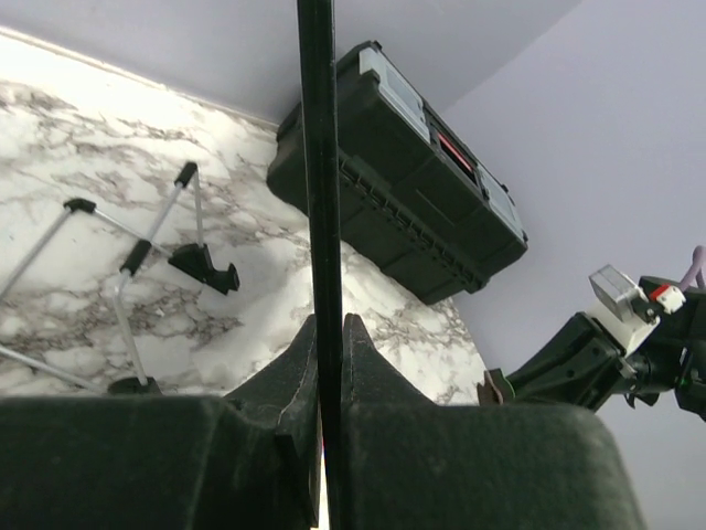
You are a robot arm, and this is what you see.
<question>How far does the spot at pixel (292,117) lie from the point of view of this shot?</question>
<answer>The spot at pixel (292,117) sits 26.7 inches from the camera.</answer>
<question>What's the spatial distance between the spot at pixel (549,219) and the spot at pixel (588,93)?</question>
<answer>The segment joining the spot at pixel (549,219) and the spot at pixel (588,93) has a length of 9.3 inches.</answer>
<question>How far away does the spot at pixel (233,506) sit from the point where this was shot?</question>
<answer>The spot at pixel (233,506) sits 1.8 inches from the camera.</answer>
<question>camera to the spot at pixel (588,93) distance pls</question>
<answer>Seen from the camera, the spot at pixel (588,93) lies at a depth of 30.9 inches.</answer>
<question>Estimate depth: the spot at pixel (549,219).</question>
<answer>Looking through the camera, the spot at pixel (549,219) is about 32.6 inches away.</answer>
<question>I'm trying to tell which is farther from the camera, the spot at pixel (6,197) or the spot at pixel (366,91).</question>
<answer>Between the spot at pixel (6,197) and the spot at pixel (366,91), the object deeper in the scene is the spot at pixel (366,91).</answer>
<question>Please tell me the depth of the spot at pixel (78,193) as seen from the camera.</question>
<answer>Relative to the camera, the spot at pixel (78,193) sits at a depth of 15.4 inches.</answer>
